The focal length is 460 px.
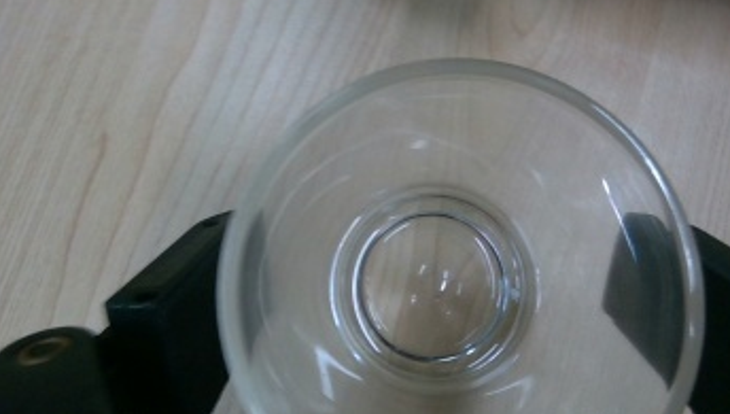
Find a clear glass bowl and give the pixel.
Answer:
(457,274)

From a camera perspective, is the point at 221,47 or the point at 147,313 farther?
the point at 221,47

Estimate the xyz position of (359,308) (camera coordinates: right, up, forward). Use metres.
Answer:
(-0.001, -0.032, 0.145)

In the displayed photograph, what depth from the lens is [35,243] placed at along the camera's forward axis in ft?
0.54

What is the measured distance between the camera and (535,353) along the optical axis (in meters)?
0.13

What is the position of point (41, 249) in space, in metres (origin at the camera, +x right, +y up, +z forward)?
(-0.111, -0.015, 0.164)

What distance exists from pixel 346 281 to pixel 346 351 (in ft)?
0.07

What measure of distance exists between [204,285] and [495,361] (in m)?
0.10

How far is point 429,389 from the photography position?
138 mm

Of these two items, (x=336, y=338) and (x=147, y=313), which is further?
(x=336, y=338)

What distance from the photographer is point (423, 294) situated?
0.15m

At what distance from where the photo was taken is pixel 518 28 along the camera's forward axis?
162 millimetres

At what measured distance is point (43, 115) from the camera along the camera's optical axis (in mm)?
172

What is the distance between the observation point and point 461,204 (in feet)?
0.49

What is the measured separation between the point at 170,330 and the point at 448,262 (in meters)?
0.10

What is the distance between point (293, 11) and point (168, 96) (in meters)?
0.05

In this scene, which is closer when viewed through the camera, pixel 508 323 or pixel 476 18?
pixel 508 323

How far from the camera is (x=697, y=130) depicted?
0.15m
